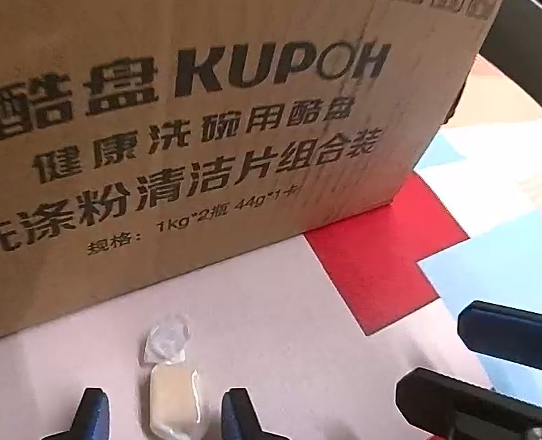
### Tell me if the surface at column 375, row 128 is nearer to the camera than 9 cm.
no

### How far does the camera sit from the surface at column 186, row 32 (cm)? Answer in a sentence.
I'd estimate 7.7 cm.

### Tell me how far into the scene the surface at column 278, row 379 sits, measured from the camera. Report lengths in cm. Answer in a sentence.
I'd estimate 13.9 cm.

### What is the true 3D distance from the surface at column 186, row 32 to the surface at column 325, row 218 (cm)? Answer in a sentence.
My estimate is 11.5 cm.

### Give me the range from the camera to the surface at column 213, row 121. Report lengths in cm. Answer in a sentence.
The depth is 10.0 cm.

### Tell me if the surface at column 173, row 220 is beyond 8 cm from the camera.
yes

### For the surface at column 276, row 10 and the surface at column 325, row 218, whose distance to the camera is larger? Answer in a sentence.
The surface at column 325, row 218 is farther.

